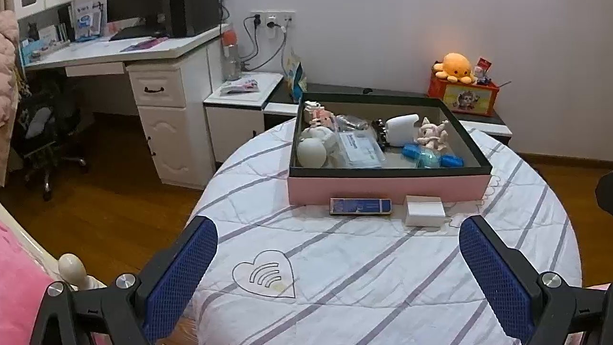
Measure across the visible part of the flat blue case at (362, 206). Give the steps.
Real span: about 7.9 cm
Opposite edges: (330, 206), (391, 207)
Span in pixels = sqrt((391 - 330)^2 + (207 - 206)^2) = 61 px
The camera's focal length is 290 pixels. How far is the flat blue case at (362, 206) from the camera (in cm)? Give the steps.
Depth = focal length * real span / span in pixels = 290 * 7.9 / 61 = 37.6 cm
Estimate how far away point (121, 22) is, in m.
1.418
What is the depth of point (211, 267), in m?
0.274
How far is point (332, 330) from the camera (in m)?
0.227
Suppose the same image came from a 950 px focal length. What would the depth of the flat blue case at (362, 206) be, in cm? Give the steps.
Depth = focal length * real span / span in pixels = 950 * 7.9 / 61 = 123.0 cm
